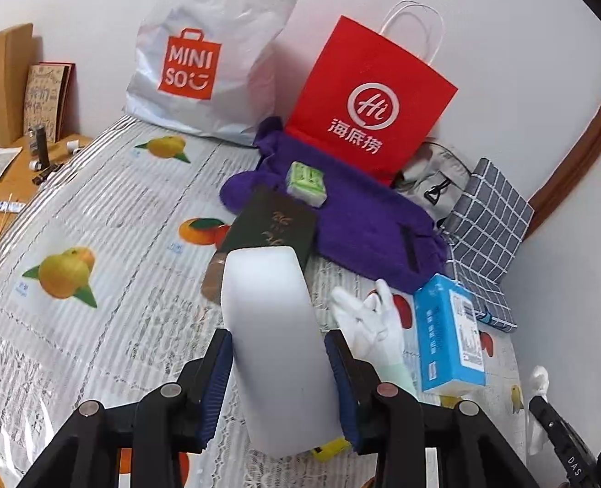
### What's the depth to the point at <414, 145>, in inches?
18.1 in.

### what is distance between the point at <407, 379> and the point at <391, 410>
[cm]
25.5 cm.

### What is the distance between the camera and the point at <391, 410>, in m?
0.064 m.

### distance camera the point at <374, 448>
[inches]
2.4 in.

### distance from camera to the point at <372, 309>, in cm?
31.6 cm.

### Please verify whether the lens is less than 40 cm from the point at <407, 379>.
Yes.

